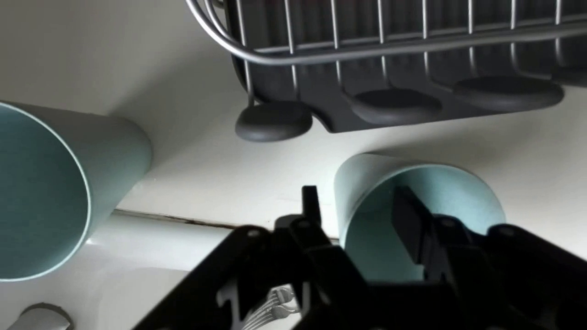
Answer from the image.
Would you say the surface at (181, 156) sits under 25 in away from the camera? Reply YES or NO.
YES
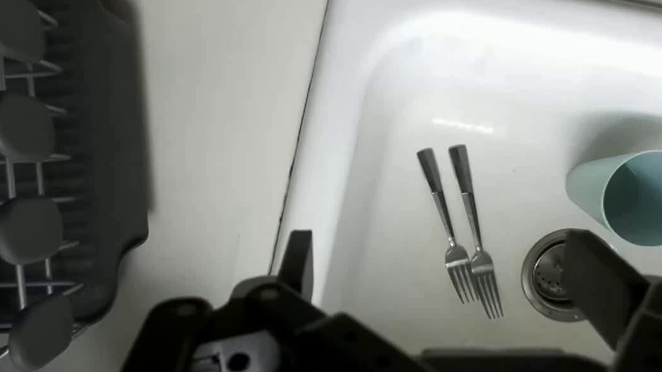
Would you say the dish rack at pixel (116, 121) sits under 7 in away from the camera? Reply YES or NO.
NO
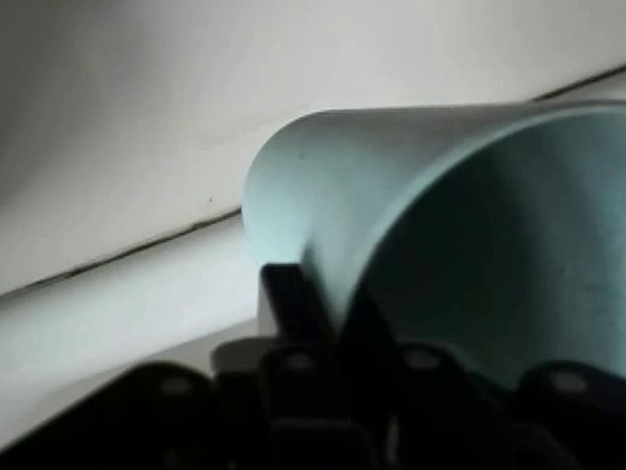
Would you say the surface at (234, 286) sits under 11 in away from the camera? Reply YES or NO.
NO
